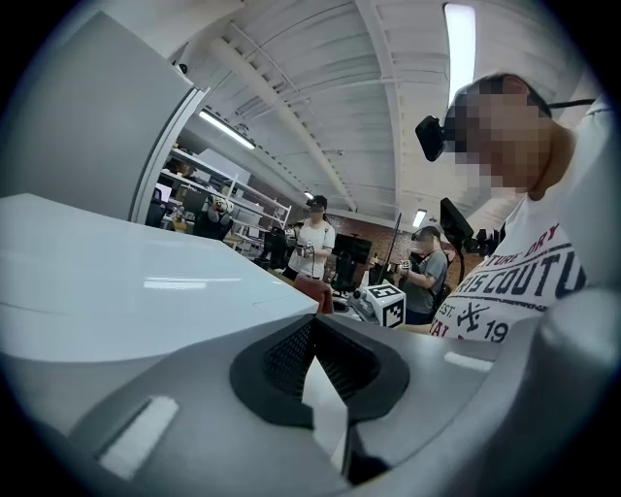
> How much distance separates the camera from the point at column 346, row 149?
(A) 2.47 meters
(B) 1.63 meters
(A)
> distance camera the point at column 357, row 172
(A) 2.14 meters
(B) 3.09 meters
(C) 1.48 meters
(B)
> Say whether the point at column 201, row 257 is located less than 0.41 meters from the camera that shot this.
(A) Yes
(B) No
(A)
